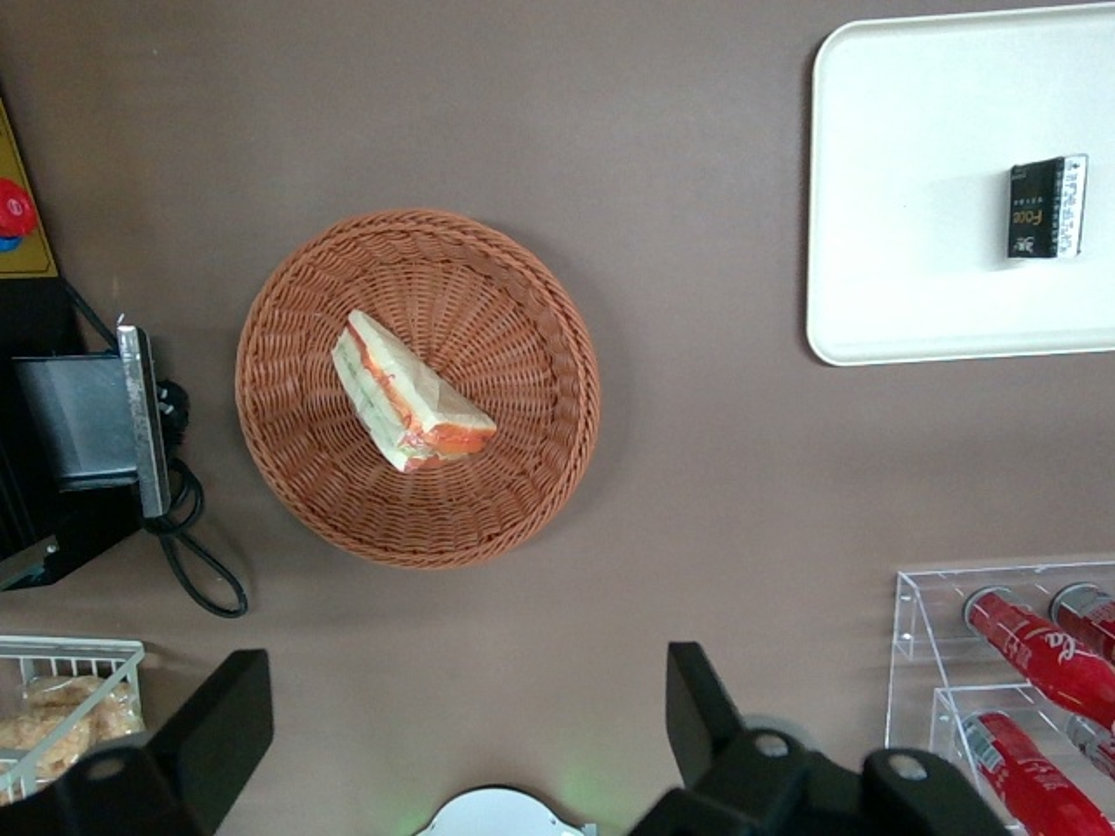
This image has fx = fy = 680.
is the basket at (455,288) thinner than 100 millimeters across
Write 1 for yes and 0 for no. -> 0
Find the distance between the tray at (931,105) and the camera. Answer in a sentence. -> The camera is 532 millimeters from the tray at (931,105).
What's the camera's distance to the basket at (455,288)? Answer in a sentence. -> Its depth is about 558 millimeters.
